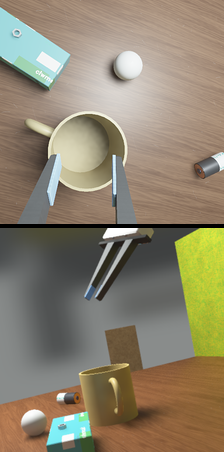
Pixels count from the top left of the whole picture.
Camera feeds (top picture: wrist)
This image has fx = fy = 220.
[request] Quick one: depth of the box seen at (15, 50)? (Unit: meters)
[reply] 0.277
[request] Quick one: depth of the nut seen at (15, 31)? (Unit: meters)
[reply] 0.276
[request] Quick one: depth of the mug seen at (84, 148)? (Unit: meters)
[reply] 0.325
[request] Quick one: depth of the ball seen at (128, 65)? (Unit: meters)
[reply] 0.307
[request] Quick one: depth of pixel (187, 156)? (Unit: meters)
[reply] 0.367
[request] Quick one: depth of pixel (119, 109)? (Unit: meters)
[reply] 0.345
